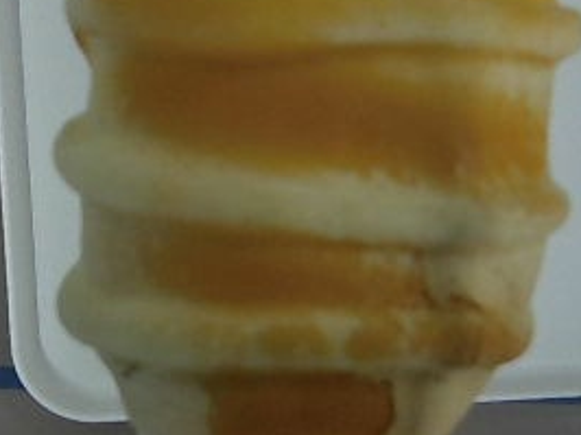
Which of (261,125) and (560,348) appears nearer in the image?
(261,125)

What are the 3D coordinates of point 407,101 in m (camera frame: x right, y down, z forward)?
(0.013, -0.013, 0.115)

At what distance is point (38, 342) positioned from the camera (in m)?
0.437

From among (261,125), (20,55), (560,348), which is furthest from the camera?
(560,348)

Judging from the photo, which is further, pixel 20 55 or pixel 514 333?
pixel 20 55

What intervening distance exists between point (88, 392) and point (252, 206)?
352 mm

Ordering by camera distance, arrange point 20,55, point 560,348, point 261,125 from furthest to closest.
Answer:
point 560,348 → point 20,55 → point 261,125

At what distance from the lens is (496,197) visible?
0.117 m

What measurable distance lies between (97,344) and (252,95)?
3.5cm

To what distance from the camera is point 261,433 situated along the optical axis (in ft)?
0.392

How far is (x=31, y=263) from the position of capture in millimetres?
429

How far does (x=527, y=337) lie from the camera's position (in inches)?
5.15

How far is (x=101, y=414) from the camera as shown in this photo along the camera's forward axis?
444 millimetres

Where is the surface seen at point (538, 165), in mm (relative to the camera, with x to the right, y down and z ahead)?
(29, -6, 122)

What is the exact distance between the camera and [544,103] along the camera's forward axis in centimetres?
12.4

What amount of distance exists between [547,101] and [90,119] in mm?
55

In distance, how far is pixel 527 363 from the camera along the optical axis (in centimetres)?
46.6

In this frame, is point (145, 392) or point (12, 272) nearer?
point (145, 392)

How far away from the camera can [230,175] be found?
11.2cm

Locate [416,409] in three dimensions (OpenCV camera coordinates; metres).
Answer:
(0.015, 0.022, 0.122)

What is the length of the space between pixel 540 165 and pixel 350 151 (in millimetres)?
25

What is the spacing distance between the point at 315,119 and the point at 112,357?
3.7cm
